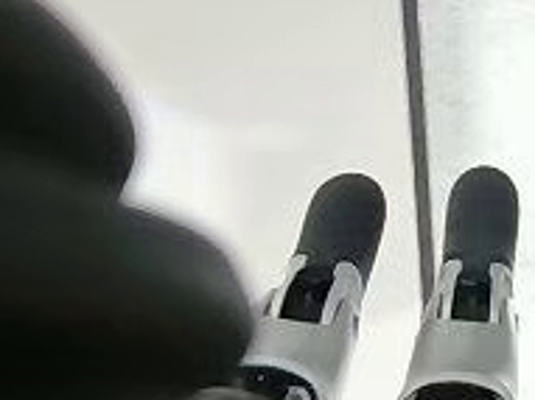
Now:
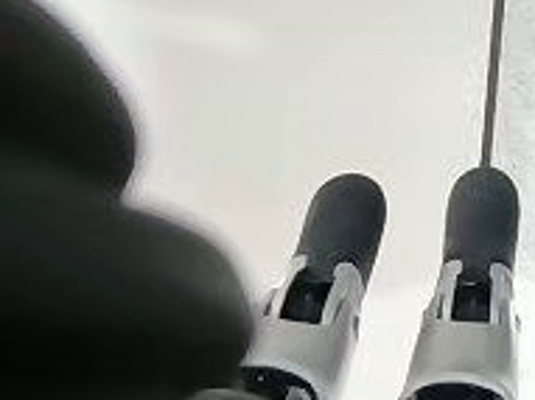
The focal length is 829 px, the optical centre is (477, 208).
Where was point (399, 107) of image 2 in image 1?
[312, 143]
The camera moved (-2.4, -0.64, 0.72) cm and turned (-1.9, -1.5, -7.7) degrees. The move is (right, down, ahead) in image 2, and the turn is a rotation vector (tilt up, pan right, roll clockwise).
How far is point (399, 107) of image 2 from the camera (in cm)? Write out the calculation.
Match in image 1: (312, 143)
Lens distortion: small
Without the rotation = (312, 143) rotated by (1.9, 1.5, 7.7) degrees = (346, 96)
Disparity in x = 346 - 399 = -53 px
Pixels from centre = 346 - 477 = -131 px
Depth = (focal length × move right - pixels from centre × move ahead) / disparity = (829 × (-2.4) - (-131) × 0.72) / (-53) = (-1989.6 - (-94.32)) / (-53) = -1895.28 / (-53) = 35.8 cm
